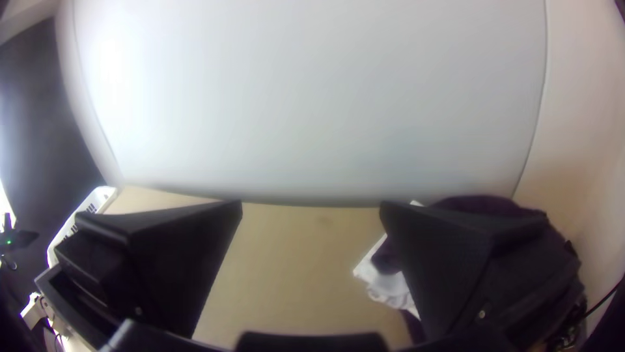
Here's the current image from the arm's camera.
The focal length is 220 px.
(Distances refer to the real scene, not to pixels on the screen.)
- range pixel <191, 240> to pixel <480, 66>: 55.3 centimeters.
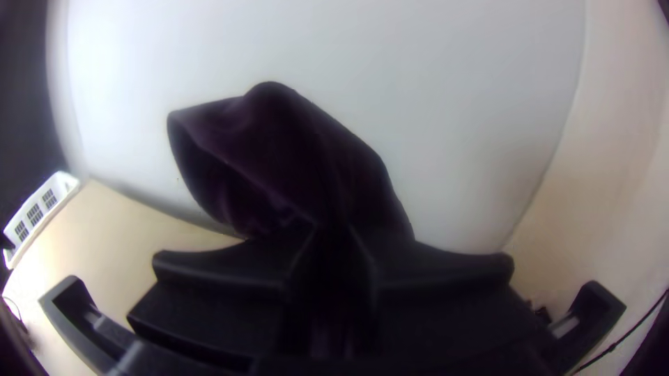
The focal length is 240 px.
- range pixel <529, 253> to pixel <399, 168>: 55.5 centimeters.
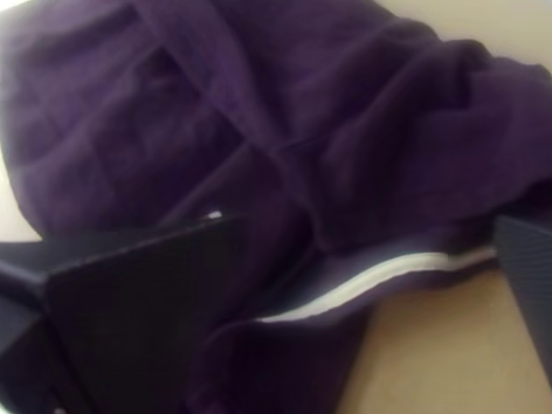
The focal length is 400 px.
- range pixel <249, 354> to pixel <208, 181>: 9.0 centimeters.
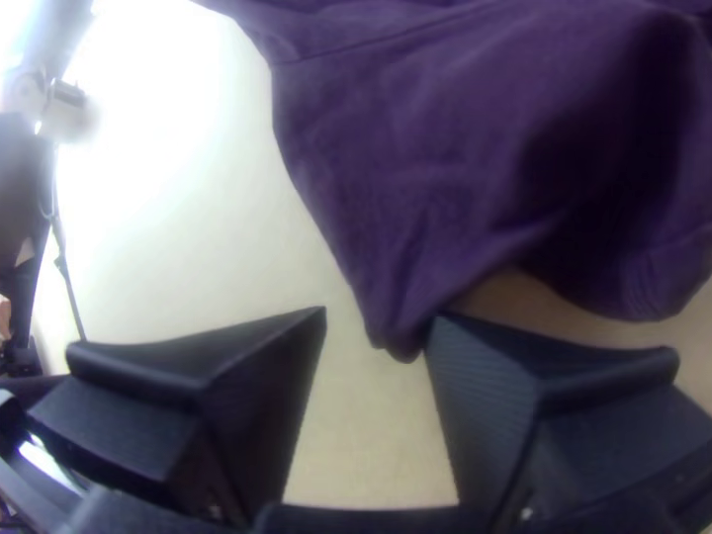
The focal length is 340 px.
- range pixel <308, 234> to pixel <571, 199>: 11.5 centimeters.
